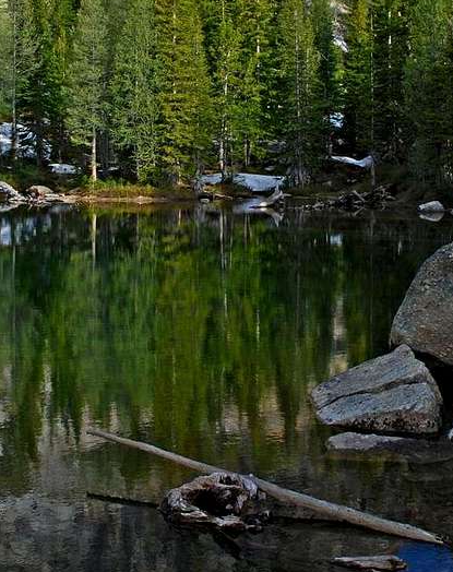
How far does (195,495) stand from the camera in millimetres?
12826

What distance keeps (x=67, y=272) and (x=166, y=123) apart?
142 ft

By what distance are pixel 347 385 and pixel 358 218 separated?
4127 centimetres

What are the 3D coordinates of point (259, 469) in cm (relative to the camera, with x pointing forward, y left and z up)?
(1454, -49, -271)

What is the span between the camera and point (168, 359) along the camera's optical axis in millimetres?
21860

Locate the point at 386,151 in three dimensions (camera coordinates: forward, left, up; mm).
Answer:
(75994, -12916, 10870)

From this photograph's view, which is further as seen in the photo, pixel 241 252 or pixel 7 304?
pixel 241 252

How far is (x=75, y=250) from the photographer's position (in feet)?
140

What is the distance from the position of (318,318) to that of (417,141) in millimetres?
42057

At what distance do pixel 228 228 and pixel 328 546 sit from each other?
42.3 metres

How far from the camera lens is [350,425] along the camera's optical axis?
16.9 meters

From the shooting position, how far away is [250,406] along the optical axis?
59.8 ft

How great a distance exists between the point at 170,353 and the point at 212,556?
1110 cm

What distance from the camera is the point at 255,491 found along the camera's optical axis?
42.6 ft

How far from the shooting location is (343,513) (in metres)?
12.5

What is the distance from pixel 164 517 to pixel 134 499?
833 millimetres

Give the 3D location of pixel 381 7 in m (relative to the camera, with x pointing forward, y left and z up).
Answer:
(75.79, -12.61, 22.67)

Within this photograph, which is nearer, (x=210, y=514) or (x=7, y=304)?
(x=210, y=514)

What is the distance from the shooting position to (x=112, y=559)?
11.5 metres

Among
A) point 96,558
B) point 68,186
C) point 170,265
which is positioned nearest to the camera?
point 96,558

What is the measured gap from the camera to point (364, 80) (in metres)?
73.7

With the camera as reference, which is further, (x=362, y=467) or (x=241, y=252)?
(x=241, y=252)

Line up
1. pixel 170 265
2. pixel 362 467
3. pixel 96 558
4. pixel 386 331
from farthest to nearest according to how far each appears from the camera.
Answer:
1. pixel 170 265
2. pixel 386 331
3. pixel 362 467
4. pixel 96 558
